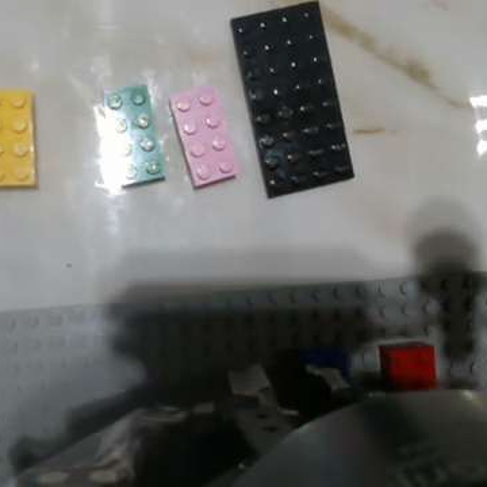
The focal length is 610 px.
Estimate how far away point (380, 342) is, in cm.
22.6
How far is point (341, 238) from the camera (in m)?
0.225
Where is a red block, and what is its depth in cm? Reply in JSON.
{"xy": [407, 364], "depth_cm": 21.6}
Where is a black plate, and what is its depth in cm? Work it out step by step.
Location: (291, 99)
Opposite edges: (247, 109), (336, 90)
Size in pixels = √((336 − 247)² + (109 − 90)²) = 91 px
True size ≈ 3.3 cm
Depth = focal length × true size / size in pixels = 610 × 3.3 / 91 = 22.1 cm
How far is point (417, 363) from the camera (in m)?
0.218
